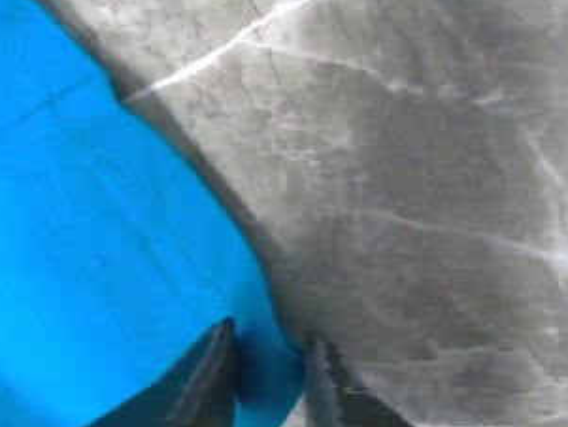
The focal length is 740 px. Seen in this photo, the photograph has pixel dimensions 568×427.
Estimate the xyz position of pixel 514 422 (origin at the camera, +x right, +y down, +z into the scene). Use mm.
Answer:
(45, 40, 140)

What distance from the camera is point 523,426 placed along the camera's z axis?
13.9cm

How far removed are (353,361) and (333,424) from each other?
0.055 meters

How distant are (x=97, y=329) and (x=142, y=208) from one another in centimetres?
3.3

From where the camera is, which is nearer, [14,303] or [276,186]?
[276,186]

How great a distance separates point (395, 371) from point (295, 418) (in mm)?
26

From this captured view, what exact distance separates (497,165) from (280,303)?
5.2cm

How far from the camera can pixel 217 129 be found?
15.0cm

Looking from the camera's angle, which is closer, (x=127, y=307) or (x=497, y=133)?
(x=497, y=133)

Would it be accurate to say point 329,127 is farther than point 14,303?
No

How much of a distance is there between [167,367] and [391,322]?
0.053 meters

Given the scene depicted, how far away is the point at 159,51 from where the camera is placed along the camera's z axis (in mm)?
151

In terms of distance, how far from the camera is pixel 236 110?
147 mm

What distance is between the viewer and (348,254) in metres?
0.145

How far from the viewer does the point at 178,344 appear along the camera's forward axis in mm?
162

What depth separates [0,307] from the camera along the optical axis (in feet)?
0.589

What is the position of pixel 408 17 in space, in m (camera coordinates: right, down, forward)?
(0.022, -0.034, 0.131)

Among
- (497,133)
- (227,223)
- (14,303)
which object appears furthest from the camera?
(14,303)

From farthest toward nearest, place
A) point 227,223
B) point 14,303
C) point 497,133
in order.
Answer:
point 14,303 → point 227,223 → point 497,133

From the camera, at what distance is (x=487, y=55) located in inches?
5.01

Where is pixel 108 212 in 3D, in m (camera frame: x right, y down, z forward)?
(-0.038, 0.000, 0.161)

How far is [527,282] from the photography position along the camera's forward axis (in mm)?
133

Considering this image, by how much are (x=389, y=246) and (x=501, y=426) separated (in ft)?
0.136
